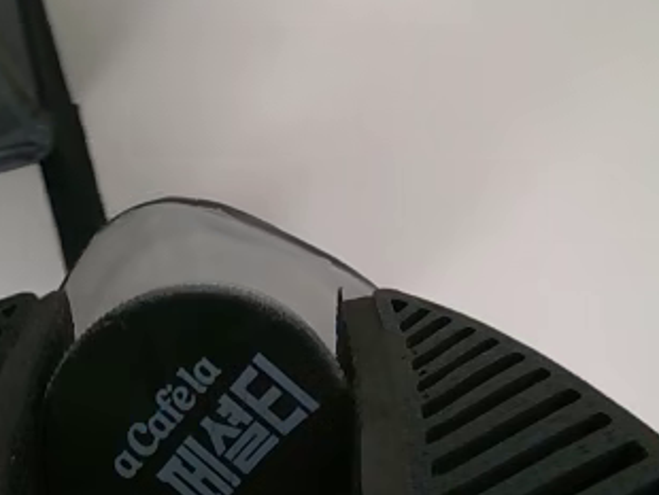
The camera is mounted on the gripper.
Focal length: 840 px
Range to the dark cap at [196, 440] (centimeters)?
~9.3 centimeters
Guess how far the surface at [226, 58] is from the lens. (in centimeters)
~31.5 centimeters
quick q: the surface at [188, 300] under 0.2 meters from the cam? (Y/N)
Y
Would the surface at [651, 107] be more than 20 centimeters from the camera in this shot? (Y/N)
Y
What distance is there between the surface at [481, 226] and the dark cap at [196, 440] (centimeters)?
~23.5 centimeters
